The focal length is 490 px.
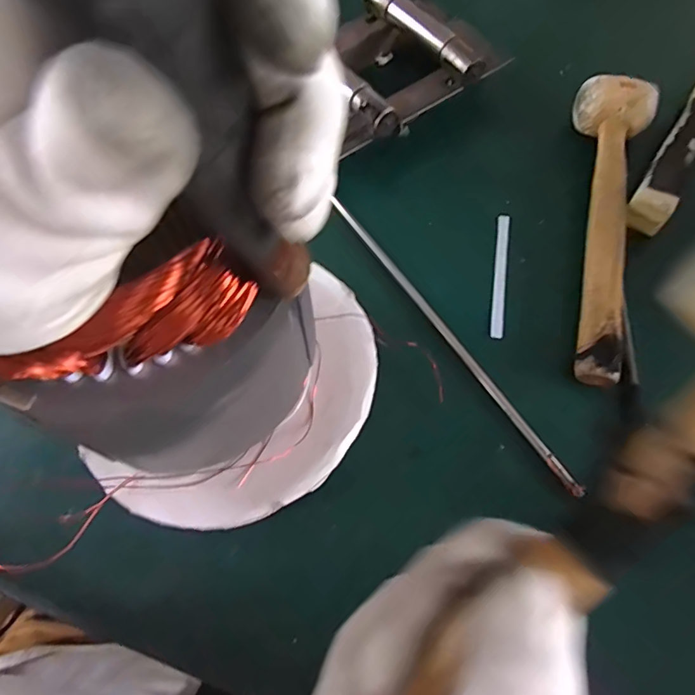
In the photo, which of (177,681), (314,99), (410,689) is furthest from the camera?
(177,681)

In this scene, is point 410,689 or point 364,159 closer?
point 410,689

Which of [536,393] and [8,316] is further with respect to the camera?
[536,393]

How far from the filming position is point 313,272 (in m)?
0.35

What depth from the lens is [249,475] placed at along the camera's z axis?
0.29m

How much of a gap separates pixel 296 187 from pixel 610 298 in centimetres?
29.2

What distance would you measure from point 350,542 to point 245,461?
0.262 ft

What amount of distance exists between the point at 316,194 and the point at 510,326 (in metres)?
0.26

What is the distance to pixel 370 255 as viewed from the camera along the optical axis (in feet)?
1.18

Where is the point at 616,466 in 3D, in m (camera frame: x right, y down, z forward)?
(0.091, 0.040, 0.164)

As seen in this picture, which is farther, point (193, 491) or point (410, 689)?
point (193, 491)

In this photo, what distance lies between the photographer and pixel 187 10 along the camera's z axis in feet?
0.24

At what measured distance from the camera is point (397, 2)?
43.4 cm

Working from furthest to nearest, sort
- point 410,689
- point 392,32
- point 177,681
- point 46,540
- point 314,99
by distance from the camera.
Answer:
point 392,32
point 177,681
point 46,540
point 410,689
point 314,99

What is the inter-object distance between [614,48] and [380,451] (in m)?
0.46

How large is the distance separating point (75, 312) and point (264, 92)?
65 mm

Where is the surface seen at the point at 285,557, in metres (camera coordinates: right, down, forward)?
(-0.037, 0.125, 0.289)

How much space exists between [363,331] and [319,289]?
0.04m

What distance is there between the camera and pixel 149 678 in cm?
37.0

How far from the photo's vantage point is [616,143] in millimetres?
390

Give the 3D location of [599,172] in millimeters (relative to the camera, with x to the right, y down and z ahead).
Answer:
(199, -138, 384)

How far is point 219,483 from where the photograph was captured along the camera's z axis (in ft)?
0.97

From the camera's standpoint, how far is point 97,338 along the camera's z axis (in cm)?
16.5
